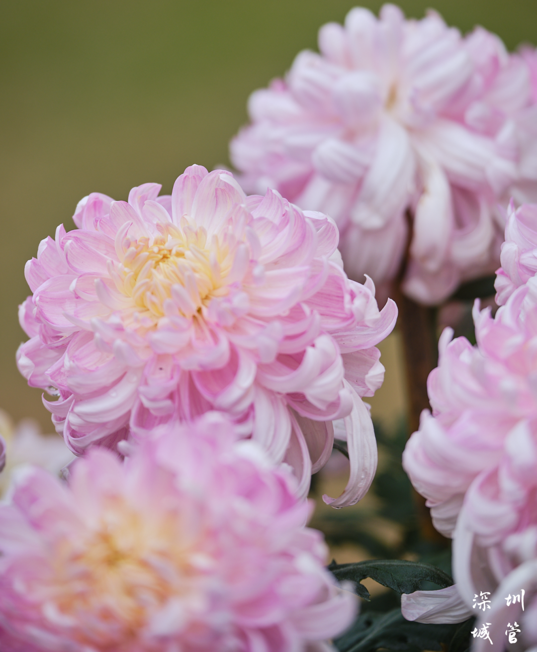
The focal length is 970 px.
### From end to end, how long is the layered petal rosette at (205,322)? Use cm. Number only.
11.8

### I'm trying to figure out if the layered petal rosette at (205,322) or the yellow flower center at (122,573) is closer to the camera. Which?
yellow flower center

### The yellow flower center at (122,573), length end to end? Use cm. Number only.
4.0

